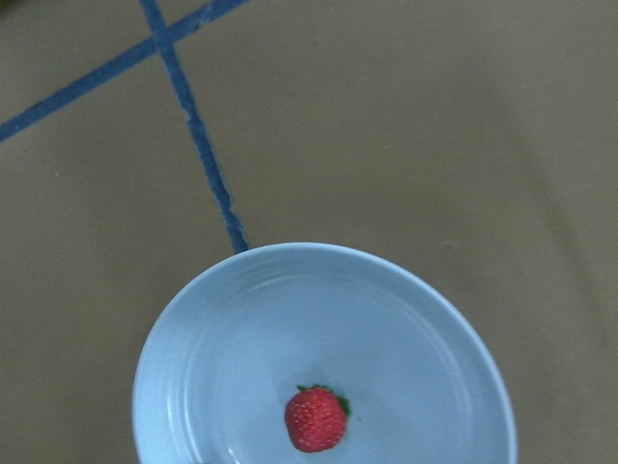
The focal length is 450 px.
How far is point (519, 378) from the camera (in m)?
0.22
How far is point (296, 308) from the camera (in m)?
0.24
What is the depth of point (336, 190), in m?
0.23
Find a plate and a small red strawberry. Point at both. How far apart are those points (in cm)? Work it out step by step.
Plate: at (282, 316), depth ~ 24.0 cm
Small red strawberry: at (316, 413), depth ~ 22.9 cm
Gap across the image ~ 5.1 cm
Depth gap = 24.0 - 22.9 = 1.1 cm
Total distance = sqrt(gap across the image**2 + depth gap**2) = sqrt(5.1**2 + 1.1**2) = 5.2 cm
